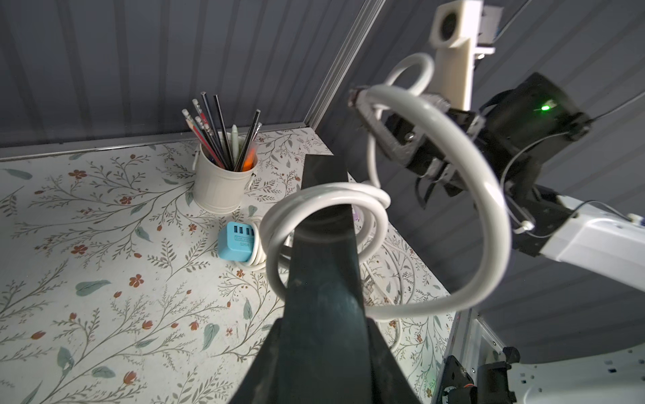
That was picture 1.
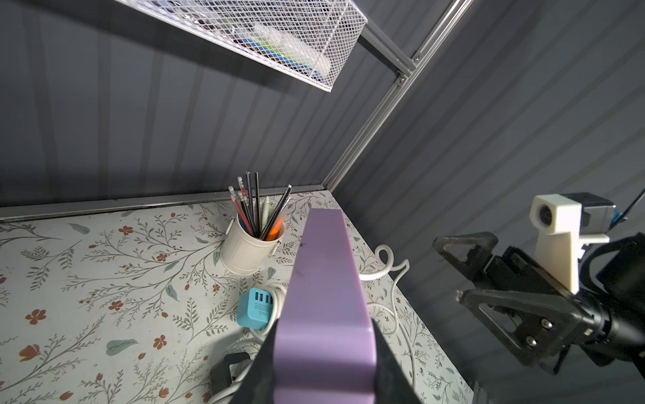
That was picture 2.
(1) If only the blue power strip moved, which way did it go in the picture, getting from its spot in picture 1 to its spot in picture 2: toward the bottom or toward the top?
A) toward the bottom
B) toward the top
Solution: A) toward the bottom
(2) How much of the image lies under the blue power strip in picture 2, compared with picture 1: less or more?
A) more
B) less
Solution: B) less
